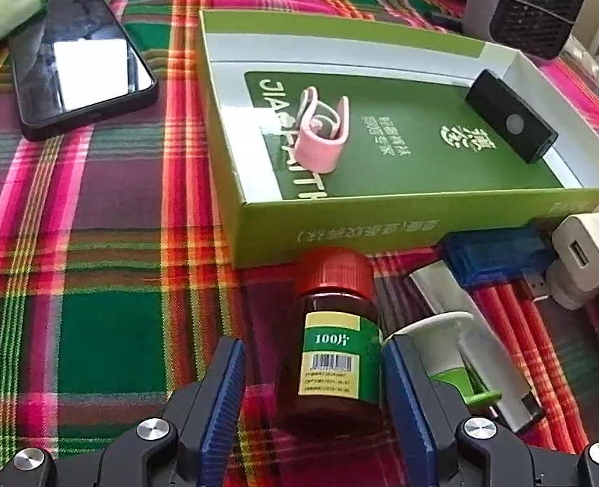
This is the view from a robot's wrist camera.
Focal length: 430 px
> How far away does the spot at (150, 235) sit from the point where this was shot? Reply in plain English.
I'd estimate 0.154 m.
> How far away does the spot at (557, 415) sit from the point where this was shot? Reply in plain English.
Roughly 0.141 m from the viewpoint.
> At what distance from the camera does the spot at (337, 30) appear? Reply in plain English.
The spot at (337, 30) sits about 0.233 m away.
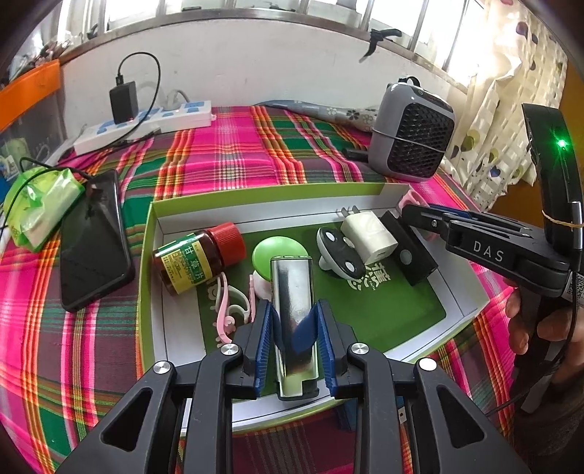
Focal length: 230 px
> How far away does the spot at (340, 116) sit from the point where this was shot? Reply in plain English.
I'd estimate 0.352 m.
> How far away does the spot at (428, 156) sit from the point where this was shot? Reply in plain English.
Roughly 0.239 m from the viewpoint.
> At what distance from the camera does the spot at (348, 321) appear? Reply in plain English.
The spot at (348, 321) sits about 0.142 m away.
